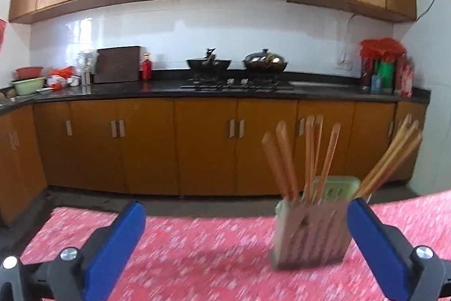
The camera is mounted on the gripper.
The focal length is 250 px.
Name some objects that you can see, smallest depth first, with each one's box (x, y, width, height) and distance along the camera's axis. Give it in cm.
- wooden chopstick: [367, 132, 56, 63], 26.6 cm
- wooden chopstick: [356, 121, 63, 76], 30.5 cm
- black wok: [187, 58, 44, 17], 151.4 cm
- black wok: [243, 48, 45, 27], 156.3 cm
- red bottle: [400, 59, 14, 38], 159.3 cm
- black gas stove: [181, 75, 120, 18], 160.1 cm
- red plastic bag: [49, 66, 26, 13], 166.5 cm
- brown cutting board: [93, 46, 48, 37], 173.7 cm
- red plastic bag: [360, 38, 46, 25], 175.3 cm
- red bottle: [141, 53, 11, 28], 175.5 cm

